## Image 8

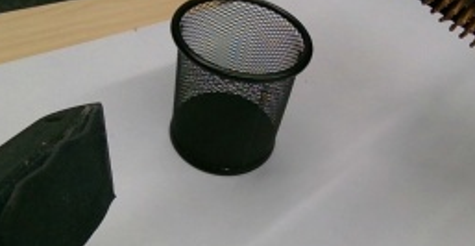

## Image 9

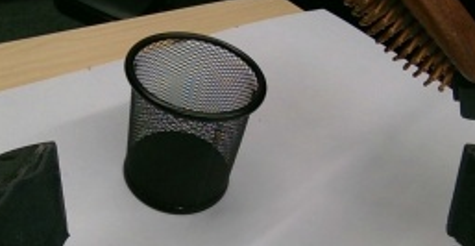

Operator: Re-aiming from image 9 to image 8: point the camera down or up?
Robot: down
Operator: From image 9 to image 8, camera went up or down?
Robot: down
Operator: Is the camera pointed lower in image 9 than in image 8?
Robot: no
